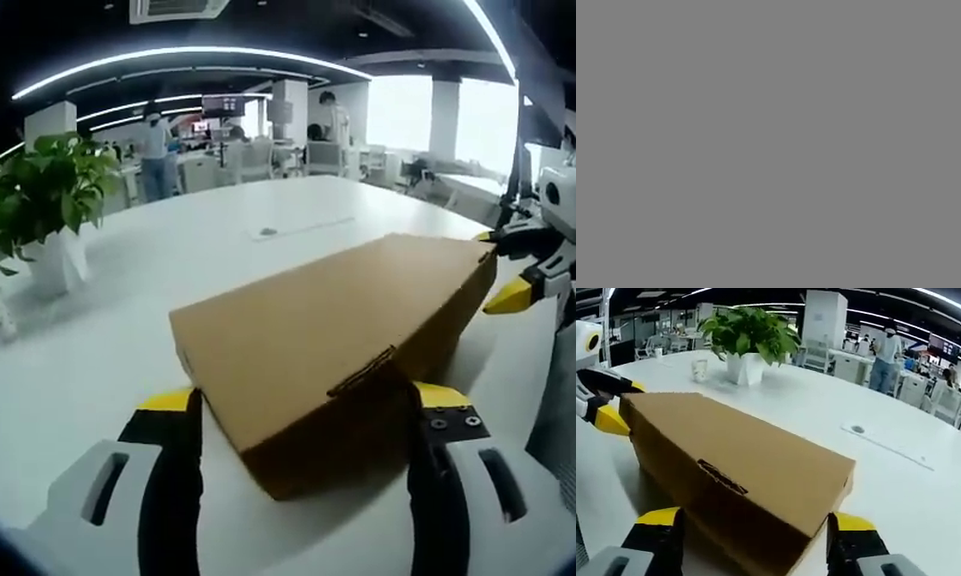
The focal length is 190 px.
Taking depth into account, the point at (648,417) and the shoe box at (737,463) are 94 millimeters apart.
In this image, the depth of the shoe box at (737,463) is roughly 122 millimeters.
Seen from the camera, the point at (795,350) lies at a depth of 640 millimeters.
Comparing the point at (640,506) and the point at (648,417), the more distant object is the point at (640,506).
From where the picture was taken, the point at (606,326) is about 1108 millimeters away.
